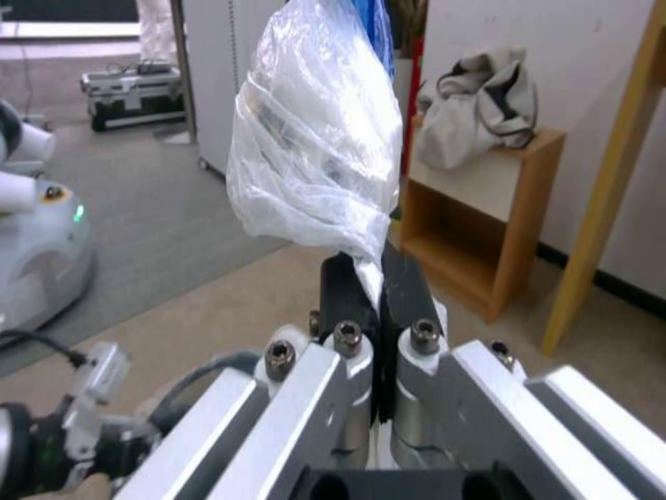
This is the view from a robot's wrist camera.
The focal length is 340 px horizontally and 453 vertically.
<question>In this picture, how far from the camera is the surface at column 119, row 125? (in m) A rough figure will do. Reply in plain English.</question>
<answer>From the lens, the surface at column 119, row 125 is about 2.5 meters away.</answer>
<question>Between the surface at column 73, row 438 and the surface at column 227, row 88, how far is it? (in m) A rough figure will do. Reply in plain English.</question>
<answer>The actual distance between the surface at column 227, row 88 and the surface at column 73, row 438 is close to 1.4 meters.</answer>
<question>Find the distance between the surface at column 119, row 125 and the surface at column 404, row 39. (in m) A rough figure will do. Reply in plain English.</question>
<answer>Measured in 3D, the distance from the surface at column 119, row 125 to the surface at column 404, row 39 is 2.1 meters.</answer>
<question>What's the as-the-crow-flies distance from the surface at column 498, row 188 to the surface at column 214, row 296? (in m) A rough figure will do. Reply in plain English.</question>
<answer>In the real scene, the surface at column 498, row 188 and the surface at column 214, row 296 are separated by 0.9 meters, point to point.</answer>
